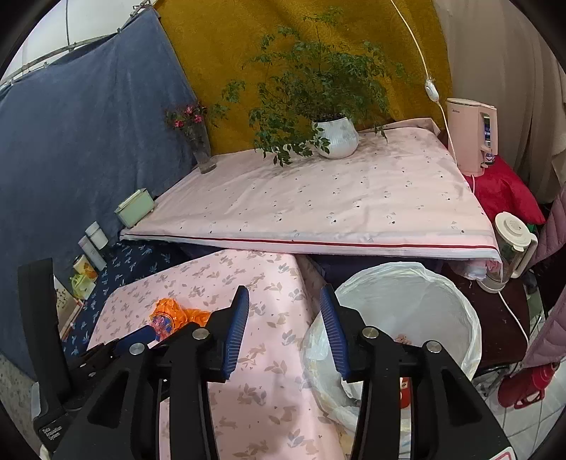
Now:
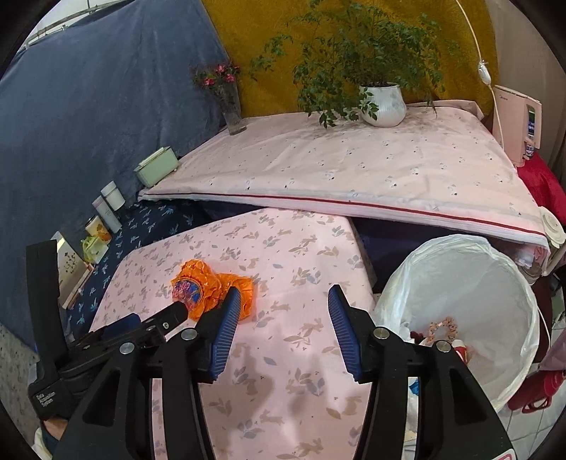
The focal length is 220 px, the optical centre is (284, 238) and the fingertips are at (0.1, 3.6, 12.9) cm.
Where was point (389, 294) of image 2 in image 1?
[319, 322]
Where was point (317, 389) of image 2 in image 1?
[261, 400]
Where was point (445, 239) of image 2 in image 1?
[376, 268]
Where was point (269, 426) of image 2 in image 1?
[226, 430]
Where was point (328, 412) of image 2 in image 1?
[270, 418]
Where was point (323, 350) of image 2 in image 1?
[265, 369]
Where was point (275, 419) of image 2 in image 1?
[230, 424]
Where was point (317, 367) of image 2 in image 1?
[260, 382]
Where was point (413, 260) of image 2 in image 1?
[342, 291]
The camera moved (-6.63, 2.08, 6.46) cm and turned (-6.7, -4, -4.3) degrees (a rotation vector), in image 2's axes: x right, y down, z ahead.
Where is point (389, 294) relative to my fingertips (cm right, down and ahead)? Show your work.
Same point in image 1: (319, 322)
Lens distortion: too large to triangulate
Estimated depth: about 24.1 cm
Right of the camera: about 12.9 cm
Down from the camera: about 6.9 cm
Offset = (right, down, depth) - fingertips = (12.9, 6.9, 24.1) - (0.1, 3.6, 12.9) = (12.8, 3.3, 11.2) cm
Would closing now pinch that exact spot? no
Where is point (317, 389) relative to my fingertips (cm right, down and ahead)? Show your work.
Same point in image 1: (261, 400)
Lens distortion: too large to triangulate
Estimated depth: about 20.1 cm
Right of the camera: about 3.7 cm
Down from the camera: about 16.9 cm
Offset = (right, down, depth) - fingertips = (3.7, 16.9, 20.1) - (0.1, 3.6, 12.9) = (3.6, 13.3, 7.2) cm
Would closing now pinch that exact spot? no
